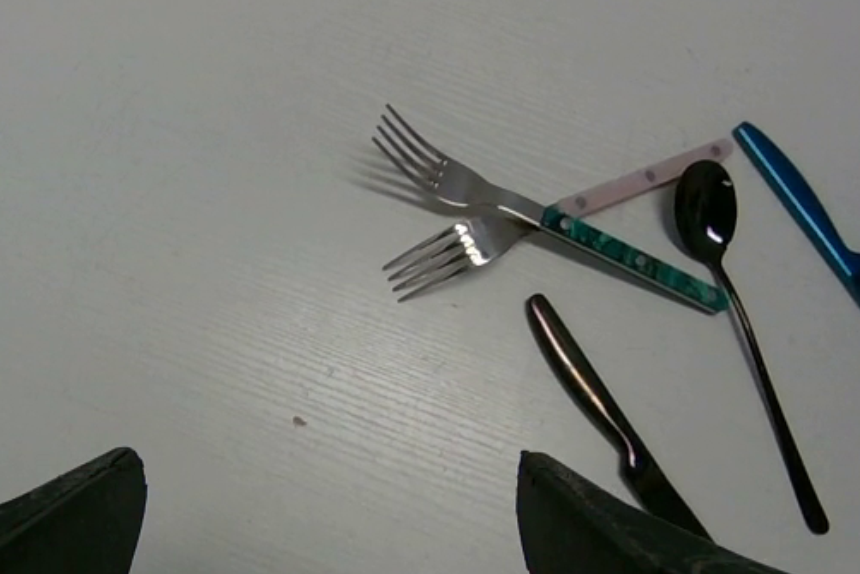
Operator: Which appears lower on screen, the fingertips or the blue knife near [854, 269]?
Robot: The fingertips
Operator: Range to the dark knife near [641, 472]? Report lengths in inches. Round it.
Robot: About 14 inches
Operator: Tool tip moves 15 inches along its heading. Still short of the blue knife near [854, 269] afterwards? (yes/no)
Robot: No
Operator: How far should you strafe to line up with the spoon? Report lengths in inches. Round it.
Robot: 8 inches to the right
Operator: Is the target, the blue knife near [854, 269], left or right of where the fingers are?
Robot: Right
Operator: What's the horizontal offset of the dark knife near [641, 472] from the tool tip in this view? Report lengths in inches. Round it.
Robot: 6 inches to the right
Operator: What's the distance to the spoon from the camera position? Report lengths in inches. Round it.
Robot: About 14 inches
